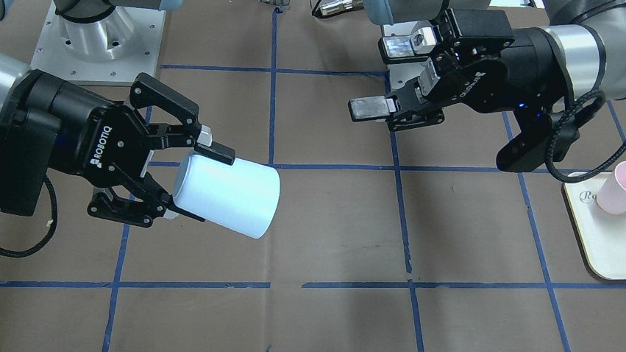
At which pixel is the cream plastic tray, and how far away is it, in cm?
(610, 246), 91.2 cm
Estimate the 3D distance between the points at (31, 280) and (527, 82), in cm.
78.7
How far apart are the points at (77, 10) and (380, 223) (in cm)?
69.9
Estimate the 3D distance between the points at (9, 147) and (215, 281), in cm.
52.3
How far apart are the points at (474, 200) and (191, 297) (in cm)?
53.6
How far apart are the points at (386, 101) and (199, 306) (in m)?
0.494
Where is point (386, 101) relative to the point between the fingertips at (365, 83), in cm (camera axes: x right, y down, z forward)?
2.6, 0.4, 5.2
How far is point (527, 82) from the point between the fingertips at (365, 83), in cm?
14.3
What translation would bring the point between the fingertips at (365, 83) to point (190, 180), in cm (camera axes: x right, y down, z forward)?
-15.6, 8.3, 1.8
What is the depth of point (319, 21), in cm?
115.5
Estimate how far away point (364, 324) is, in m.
0.827
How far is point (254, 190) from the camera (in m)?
0.481
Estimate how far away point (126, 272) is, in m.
0.856
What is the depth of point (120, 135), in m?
0.438
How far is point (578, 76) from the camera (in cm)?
46.2
